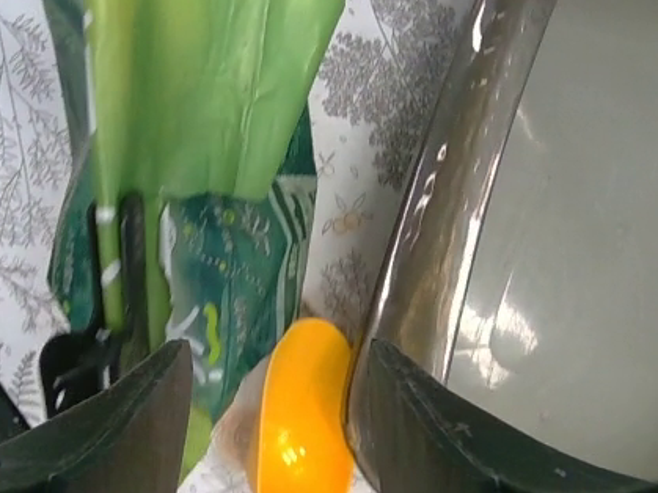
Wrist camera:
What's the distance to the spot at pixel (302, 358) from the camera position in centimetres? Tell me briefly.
It's about 31.8 cm away.
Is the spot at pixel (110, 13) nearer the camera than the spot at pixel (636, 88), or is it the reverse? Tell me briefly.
The spot at pixel (110, 13), I think.
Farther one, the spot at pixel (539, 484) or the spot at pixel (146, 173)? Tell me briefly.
Farther: the spot at pixel (146, 173)
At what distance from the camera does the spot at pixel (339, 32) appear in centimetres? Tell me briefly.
35.2 cm.
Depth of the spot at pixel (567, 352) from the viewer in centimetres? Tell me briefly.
Roughly 37.5 cm from the viewpoint.
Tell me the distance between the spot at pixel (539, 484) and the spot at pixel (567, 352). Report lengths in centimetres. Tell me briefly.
Close to 33.2 cm.
